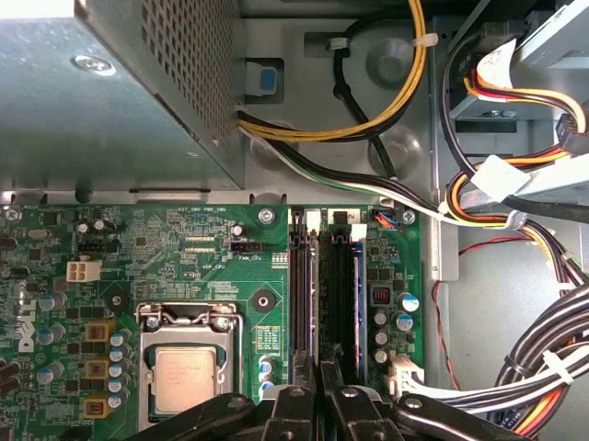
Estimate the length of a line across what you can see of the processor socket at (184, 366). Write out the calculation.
Real size ≈ 5.1 cm
Opposite edges: (138, 367), (242, 365)
Size in pixels = √((242 − 138)² + (367 − 365)²) = 104 px
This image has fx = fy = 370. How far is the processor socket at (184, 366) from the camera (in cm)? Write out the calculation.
Depth = focal length × real size / size in pixels = 370 × 5.1 / 104 = 18.1 cm
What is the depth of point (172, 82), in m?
0.085
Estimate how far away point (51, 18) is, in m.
0.049
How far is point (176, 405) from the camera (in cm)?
17.7
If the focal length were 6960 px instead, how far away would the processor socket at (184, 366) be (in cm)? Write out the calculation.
Depth = focal length × real size / size in pixels = 6960 × 5.1 / 104 = 341.3 cm
